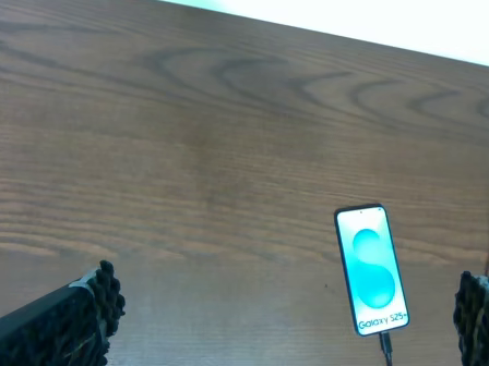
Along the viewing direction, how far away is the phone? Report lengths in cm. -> Approx. 47.1 centimeters
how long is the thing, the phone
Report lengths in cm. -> Approx. 16.0 centimeters
